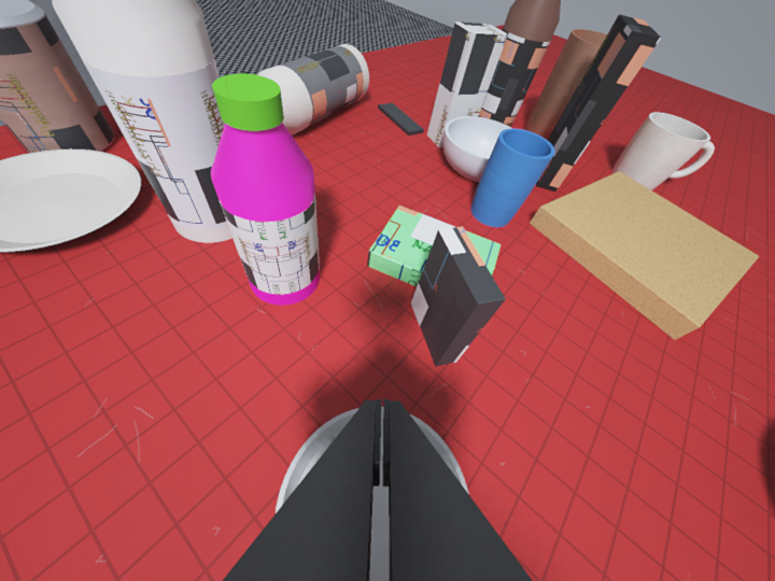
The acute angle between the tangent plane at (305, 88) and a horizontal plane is 53 deg.
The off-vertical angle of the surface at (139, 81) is 1 deg.
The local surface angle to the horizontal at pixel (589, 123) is 90 deg.
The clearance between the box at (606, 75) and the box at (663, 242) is 2.5 centimetres.
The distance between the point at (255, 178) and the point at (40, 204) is 25.4 centimetres.
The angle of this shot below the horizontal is 53 deg.
